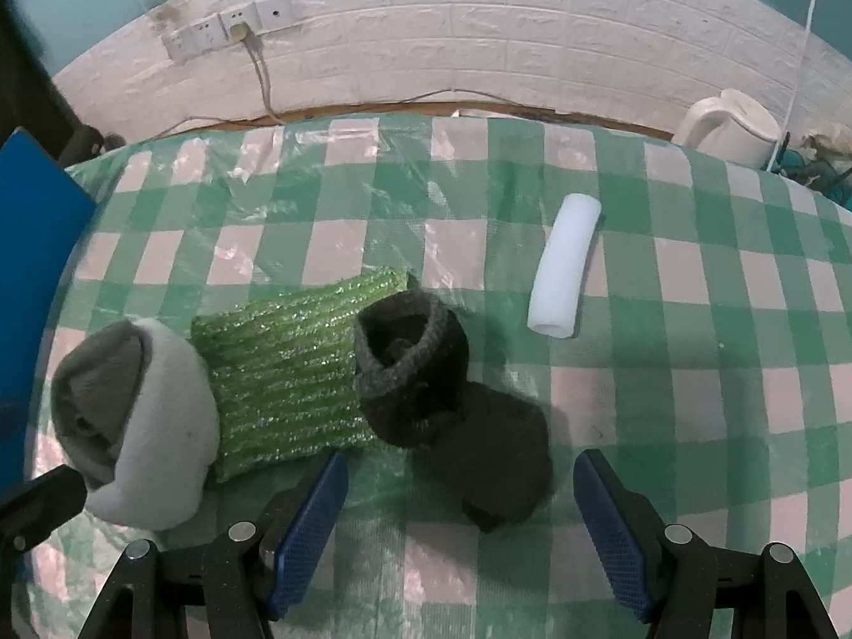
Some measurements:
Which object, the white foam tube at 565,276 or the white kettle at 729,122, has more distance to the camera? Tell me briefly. Probably the white kettle.
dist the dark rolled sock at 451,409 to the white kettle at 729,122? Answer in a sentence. I get 61.0 cm.
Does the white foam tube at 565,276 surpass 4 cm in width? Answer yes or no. No
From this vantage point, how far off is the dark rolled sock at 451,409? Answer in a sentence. Its depth is about 12.9 cm.
